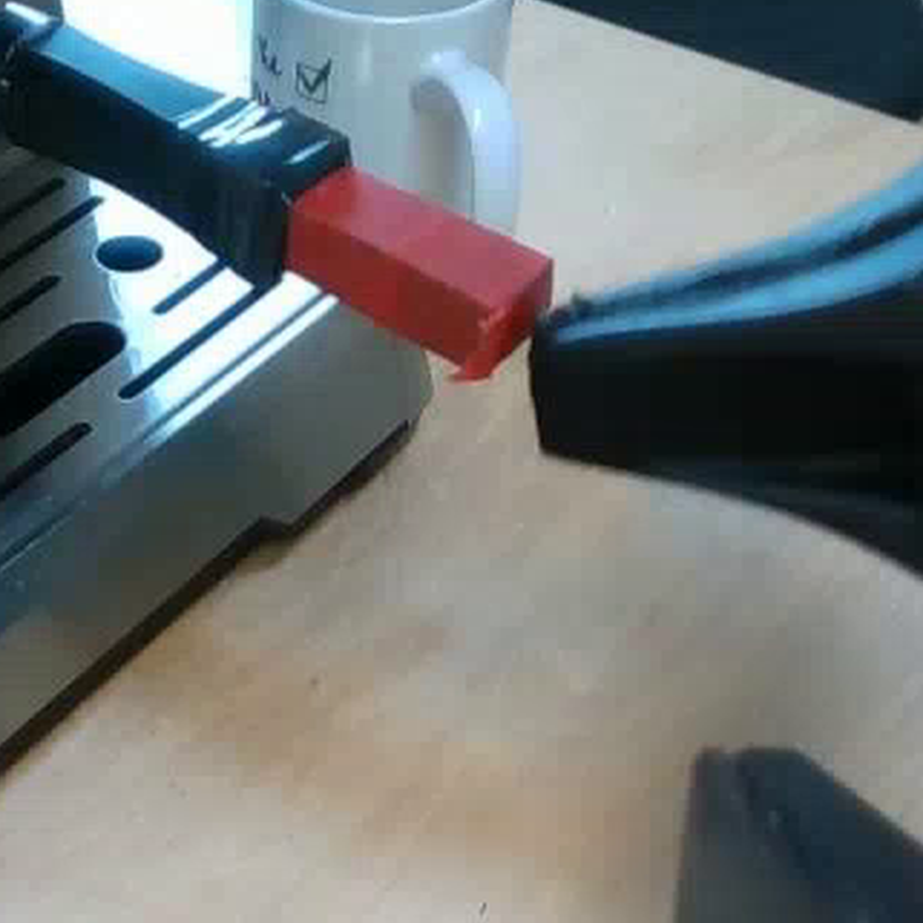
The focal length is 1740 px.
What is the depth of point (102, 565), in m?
0.404
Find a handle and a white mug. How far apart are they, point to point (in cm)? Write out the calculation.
Handle: at (455, 90), depth ≈ 50.2 cm
White mug: at (372, 56), depth ≈ 51.1 cm
Difference in the image plane ≈ 2.6 cm
Depth difference = 51.1 - 50.2 = 0.9 cm
Distance = sqrt(difference in the image plane^2 + depth difference^2) = sqrt(2.6^2 + 0.9^2) = 2.8 cm
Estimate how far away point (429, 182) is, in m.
0.535
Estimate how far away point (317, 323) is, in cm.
45.7
